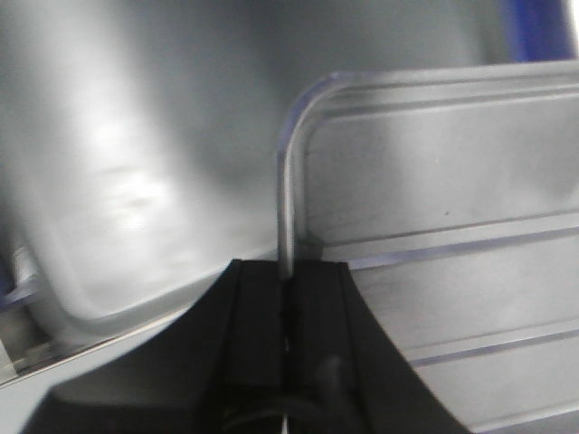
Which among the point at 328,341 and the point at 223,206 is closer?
the point at 328,341

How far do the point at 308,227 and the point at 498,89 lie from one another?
0.222 ft

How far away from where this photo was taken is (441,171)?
13.8cm

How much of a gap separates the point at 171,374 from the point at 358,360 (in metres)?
0.032

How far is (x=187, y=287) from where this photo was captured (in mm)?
267

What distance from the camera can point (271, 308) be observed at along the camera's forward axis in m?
0.095

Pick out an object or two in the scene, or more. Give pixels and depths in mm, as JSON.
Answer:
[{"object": "tray", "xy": [433, 180], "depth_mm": 139}]

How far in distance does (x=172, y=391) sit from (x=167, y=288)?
212 mm

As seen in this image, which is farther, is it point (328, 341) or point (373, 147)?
point (373, 147)

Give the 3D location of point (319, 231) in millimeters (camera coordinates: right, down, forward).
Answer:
(13, 11, 138)

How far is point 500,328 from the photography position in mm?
160

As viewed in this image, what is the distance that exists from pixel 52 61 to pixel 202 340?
0.232 metres

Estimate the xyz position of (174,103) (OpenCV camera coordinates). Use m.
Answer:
(-0.062, -0.055, 0.263)

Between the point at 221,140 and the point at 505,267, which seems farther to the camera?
the point at 221,140

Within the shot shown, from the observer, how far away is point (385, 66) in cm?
28.0

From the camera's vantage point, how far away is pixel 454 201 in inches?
5.59

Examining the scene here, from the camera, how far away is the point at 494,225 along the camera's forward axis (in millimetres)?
147

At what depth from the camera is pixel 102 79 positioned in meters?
0.258
